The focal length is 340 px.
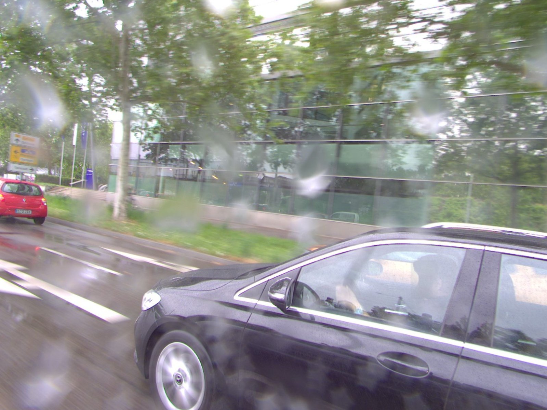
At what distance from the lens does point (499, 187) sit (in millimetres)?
14920

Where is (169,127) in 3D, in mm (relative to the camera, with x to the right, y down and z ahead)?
(-5898, -4226, 19459)

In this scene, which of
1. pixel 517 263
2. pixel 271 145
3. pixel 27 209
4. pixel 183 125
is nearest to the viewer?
pixel 517 263

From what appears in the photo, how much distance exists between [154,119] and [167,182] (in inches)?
1060

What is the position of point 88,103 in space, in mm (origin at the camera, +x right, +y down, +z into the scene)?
(-10517, -5516, 19526)

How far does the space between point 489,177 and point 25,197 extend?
18522 millimetres

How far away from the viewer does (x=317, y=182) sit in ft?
98.9

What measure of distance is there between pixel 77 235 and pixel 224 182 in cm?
2521

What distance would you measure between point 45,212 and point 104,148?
5966 centimetres

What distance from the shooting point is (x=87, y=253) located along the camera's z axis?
26.8 feet

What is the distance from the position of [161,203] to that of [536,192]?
2416 centimetres

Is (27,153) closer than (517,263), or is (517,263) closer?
(517,263)

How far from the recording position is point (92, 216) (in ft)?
48.6

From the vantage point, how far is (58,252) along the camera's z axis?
763 centimetres

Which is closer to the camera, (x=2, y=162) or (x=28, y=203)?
(x=28, y=203)

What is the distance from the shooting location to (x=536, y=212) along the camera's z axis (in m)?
14.1

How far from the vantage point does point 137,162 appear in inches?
1156

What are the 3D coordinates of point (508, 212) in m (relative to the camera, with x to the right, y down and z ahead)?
(10.37, 0.33, 14.65)

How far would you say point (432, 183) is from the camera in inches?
649

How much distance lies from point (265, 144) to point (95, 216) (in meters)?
14.9

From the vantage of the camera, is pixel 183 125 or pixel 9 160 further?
pixel 9 160

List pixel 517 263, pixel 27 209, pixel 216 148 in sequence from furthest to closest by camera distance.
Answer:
pixel 216 148, pixel 27 209, pixel 517 263

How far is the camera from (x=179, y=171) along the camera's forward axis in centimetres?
2658
